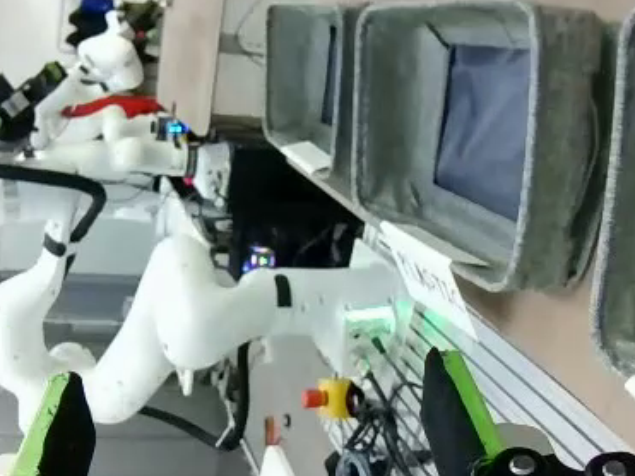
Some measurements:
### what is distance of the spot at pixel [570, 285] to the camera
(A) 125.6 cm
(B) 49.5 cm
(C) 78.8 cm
B

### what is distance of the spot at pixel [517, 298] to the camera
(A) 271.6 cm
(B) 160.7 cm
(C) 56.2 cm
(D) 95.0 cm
C

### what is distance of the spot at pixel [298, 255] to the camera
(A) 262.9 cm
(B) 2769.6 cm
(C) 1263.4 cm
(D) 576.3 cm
A

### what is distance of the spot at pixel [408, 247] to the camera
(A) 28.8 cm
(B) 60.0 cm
B

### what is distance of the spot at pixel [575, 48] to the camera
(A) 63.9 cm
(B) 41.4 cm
B

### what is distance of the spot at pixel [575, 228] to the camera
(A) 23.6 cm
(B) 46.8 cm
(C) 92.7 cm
B

